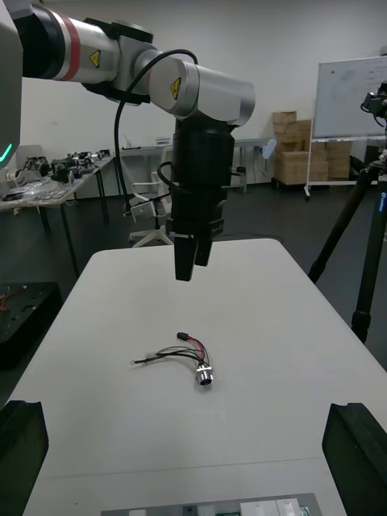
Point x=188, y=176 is 39.8 cm above the table.
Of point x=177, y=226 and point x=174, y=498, point x=174, y=498 is lower.
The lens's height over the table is 46.7 cm.
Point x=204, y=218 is 34.3 cm above the table.
